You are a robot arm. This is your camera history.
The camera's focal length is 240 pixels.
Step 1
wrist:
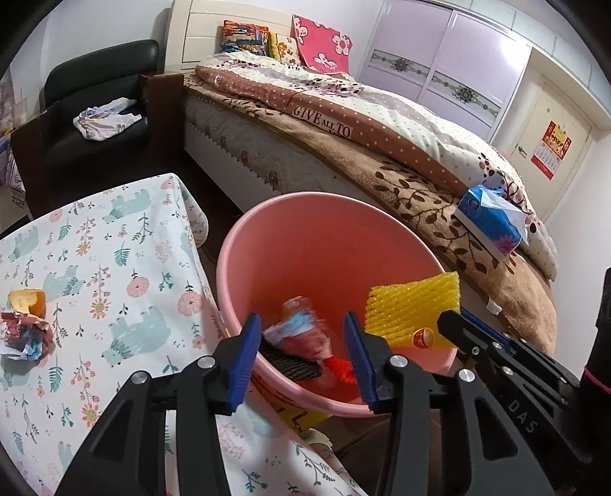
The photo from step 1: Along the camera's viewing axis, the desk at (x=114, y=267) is 167 millimetres out.
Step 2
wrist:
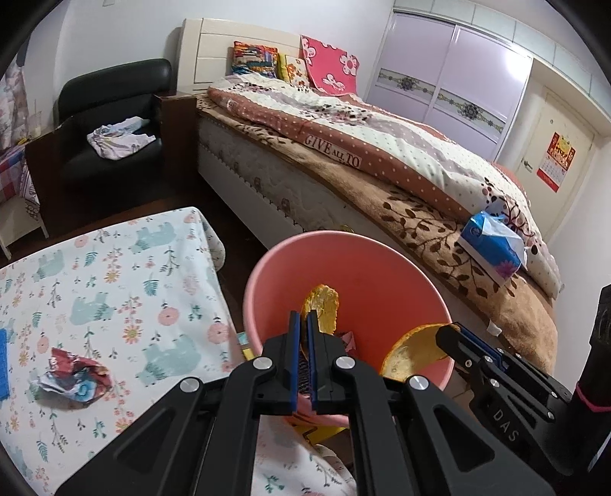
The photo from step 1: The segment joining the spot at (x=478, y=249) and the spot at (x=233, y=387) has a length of 429 millimetres.
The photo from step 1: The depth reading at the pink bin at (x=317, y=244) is 280 millimetres.
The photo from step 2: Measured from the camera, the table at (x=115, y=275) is 205 millimetres away.
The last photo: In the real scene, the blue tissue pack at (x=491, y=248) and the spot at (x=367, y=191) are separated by 279 millimetres, point to point.
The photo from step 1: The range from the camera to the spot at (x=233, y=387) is 68 millimetres.
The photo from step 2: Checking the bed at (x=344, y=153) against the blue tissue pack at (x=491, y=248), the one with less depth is the blue tissue pack.
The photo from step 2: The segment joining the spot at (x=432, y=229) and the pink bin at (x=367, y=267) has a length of 215 millimetres.
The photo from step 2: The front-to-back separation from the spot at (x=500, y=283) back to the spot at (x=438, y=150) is 173 millimetres.
